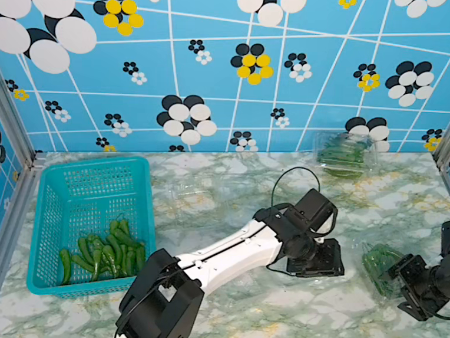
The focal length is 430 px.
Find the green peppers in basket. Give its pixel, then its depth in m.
(94, 254), 0.968 m
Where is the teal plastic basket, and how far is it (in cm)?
(90, 211), 111.2 cm
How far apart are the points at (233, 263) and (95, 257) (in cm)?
45.1
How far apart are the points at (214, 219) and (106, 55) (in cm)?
47.6
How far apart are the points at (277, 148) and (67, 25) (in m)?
0.644
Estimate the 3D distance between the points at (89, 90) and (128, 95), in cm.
10.9
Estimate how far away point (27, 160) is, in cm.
125.1
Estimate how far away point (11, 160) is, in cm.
119.7
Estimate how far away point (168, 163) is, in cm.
121.1
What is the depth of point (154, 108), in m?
1.160
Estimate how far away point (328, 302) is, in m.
0.947
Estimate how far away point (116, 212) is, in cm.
110.9
